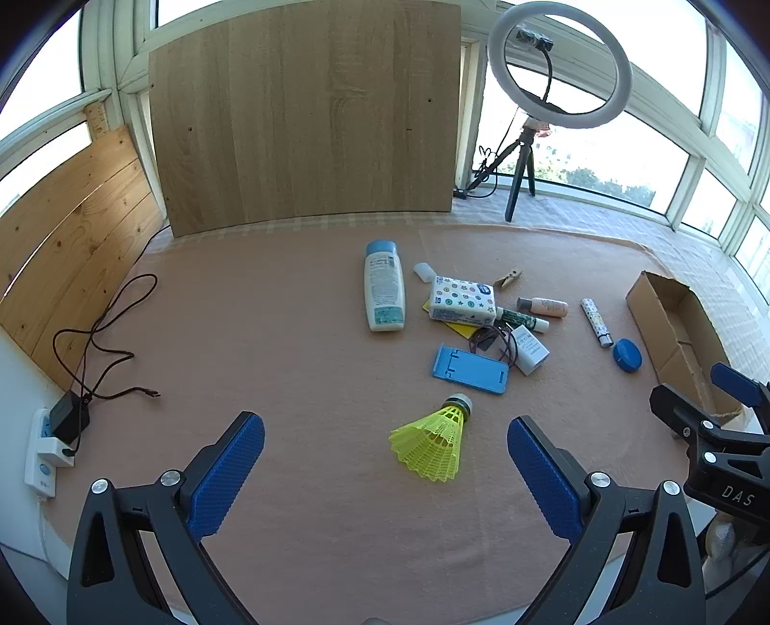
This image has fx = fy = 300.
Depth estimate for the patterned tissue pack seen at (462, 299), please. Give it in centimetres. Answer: 32.3
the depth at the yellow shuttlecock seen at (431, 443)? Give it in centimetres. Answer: 21.2
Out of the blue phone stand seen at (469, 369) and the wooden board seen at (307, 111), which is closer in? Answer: blue phone stand
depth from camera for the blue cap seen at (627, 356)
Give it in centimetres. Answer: 29.7
